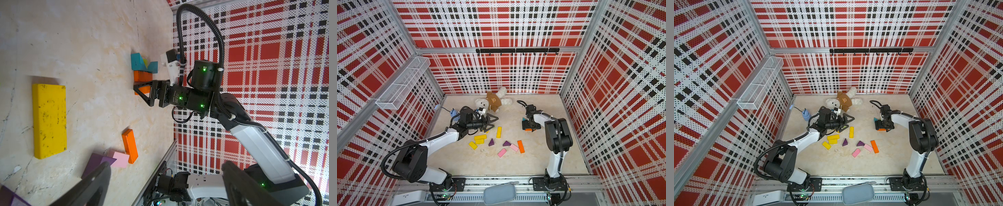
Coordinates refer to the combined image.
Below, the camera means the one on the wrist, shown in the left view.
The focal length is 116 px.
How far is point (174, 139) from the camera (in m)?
0.759
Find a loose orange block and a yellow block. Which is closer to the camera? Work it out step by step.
Loose orange block: pixel (129, 146), depth ≈ 30.4 cm
Yellow block: pixel (50, 121), depth ≈ 15.0 cm
Depths: 15.0 < 30.4
Closer: yellow block
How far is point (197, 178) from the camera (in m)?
0.427
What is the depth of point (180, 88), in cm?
31.6
